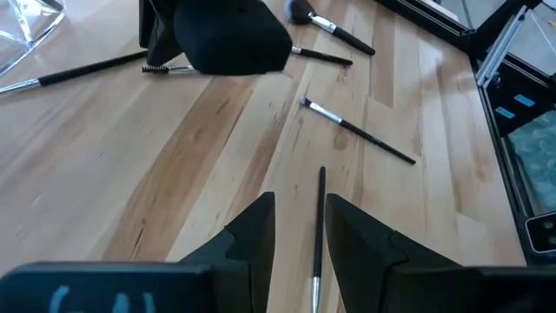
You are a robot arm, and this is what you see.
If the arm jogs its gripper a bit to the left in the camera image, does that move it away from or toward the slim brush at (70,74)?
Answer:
Toward.
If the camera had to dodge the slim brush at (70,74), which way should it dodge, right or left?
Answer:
Right.
